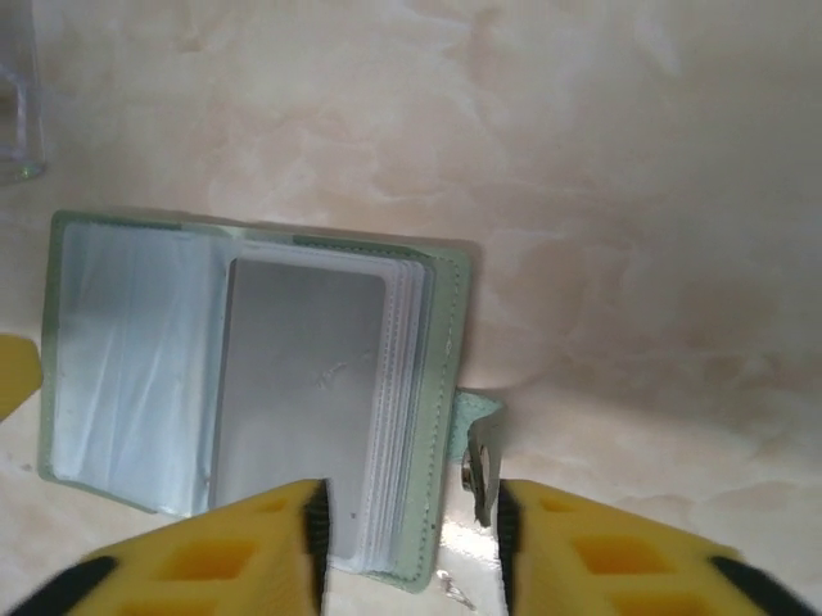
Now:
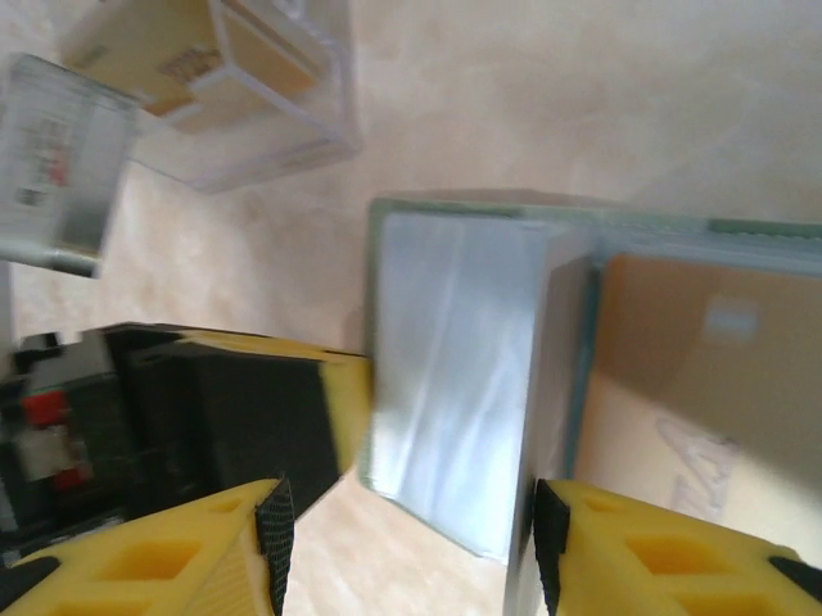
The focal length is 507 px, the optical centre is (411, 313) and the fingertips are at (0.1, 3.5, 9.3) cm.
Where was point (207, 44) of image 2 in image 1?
out of view
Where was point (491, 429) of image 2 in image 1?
[156, 397]
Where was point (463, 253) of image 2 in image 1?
[129, 258]
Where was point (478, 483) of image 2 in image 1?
[148, 445]
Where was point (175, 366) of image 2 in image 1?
out of view
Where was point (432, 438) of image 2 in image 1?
[109, 414]
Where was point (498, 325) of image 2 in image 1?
[160, 315]
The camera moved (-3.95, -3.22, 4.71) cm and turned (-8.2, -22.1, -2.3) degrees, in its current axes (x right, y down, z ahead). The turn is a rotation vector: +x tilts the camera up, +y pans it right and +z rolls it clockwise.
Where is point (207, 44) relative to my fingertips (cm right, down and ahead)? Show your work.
Same point in image 1: out of view, so can't triangulate
Depth ≈ 15.9 cm
Right of the camera ≈ -6.5 cm
Down from the camera ≈ -8.6 cm
Offset = (right, down, depth) − fingertips = (-6.5, -8.6, 15.9) − (0.1, 3.5, 9.3) = (-6.6, -12.1, 6.6) cm
Between the fingers? no
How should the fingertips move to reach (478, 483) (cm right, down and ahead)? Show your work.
Same point in image 1: (148, 445)
Lens distortion: small
Without the rotation = (148, 445) rotated by (8.2, 22.1, 2.3) degrees = (364, 354)
Disparity in y = 354 − 483 = -129 px
Pixels from centre = 354 − 313 = 41 px
Depth = (focal length × move down − pixels from centre × move ahead) / disparity = (507 × (-3.22) − 41 × 4.71) / (-129) = (-1632.54 − 193.11) / (-129) = -1825.65 / (-129) = 14.2 cm
Right of the camera = (x − centre x) × depth / focal length = (478 − 411) × 14.2 / 507 = 1.9 cm
Down from the camera = (y − centre y) × depth / focal length = (483 − 313) × 14.2 / 507 = 4.8 cm
Offset = (right, down, depth) − fingertips = (1.9, 4.8, 14.2) − (0.1, 3.5, 9.3) = (1.8, 1.3, 4.9) cm
Between the fingers? no
